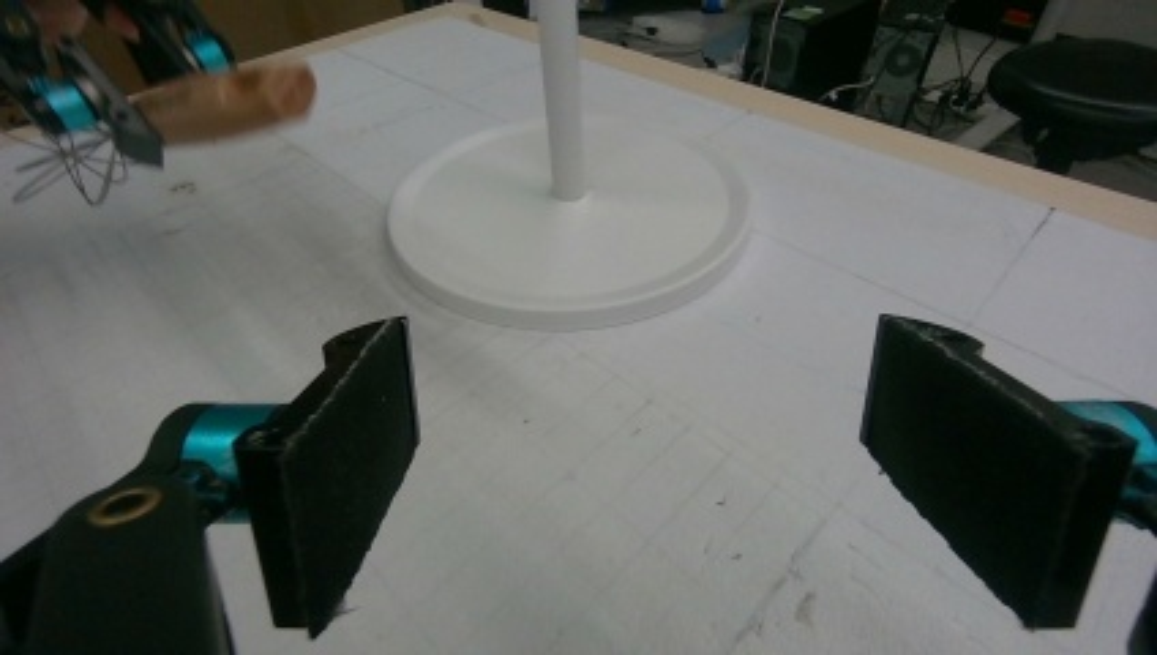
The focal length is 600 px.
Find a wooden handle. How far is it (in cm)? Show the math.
Location: (206, 107)
Opposite edges: (222, 74), (231, 133)
Size in the image = sqrt((231 - 222)**2 + (133 - 74)**2) = 60 px
Real size ~ 2.0 cm
Distance from the camera = focal length * real size / size in the image = 600 * 2.0 / 60 = 20.0 cm
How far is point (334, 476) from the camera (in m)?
0.072
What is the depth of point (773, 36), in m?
1.424
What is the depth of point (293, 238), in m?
0.342
